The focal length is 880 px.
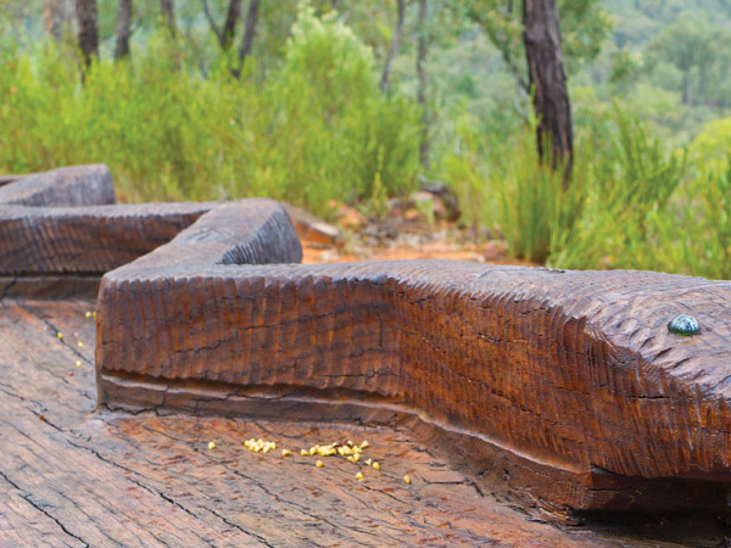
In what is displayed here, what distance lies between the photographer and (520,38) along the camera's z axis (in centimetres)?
1118

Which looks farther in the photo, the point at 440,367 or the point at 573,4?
the point at 573,4

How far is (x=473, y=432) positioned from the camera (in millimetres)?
1721

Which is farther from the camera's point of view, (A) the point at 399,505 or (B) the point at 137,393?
(B) the point at 137,393

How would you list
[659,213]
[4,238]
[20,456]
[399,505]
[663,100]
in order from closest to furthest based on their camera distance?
1. [399,505]
2. [20,456]
3. [4,238]
4. [659,213]
5. [663,100]

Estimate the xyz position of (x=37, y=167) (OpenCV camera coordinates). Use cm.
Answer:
(-222, -72, 608)

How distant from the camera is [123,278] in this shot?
2.13 meters

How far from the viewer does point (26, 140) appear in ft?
19.9

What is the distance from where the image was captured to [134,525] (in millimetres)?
1531

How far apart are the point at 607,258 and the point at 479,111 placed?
17.6 metres

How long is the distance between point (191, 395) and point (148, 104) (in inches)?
178

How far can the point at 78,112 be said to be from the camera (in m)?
5.94

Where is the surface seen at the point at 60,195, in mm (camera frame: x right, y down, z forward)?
(-1253, -323, 3683)

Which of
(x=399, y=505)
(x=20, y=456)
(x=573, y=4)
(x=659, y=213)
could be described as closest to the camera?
(x=399, y=505)

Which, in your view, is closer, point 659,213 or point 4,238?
point 4,238

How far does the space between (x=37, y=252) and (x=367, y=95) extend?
4.90 meters

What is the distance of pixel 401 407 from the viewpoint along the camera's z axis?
1958 mm

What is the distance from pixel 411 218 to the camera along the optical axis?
7404 mm

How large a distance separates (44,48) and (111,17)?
745 inches

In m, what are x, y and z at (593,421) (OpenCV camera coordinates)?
(0.37, 0.24, 1.42)

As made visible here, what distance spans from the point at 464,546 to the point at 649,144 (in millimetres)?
4558

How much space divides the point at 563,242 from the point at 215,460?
318 cm

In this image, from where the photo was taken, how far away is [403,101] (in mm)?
7220
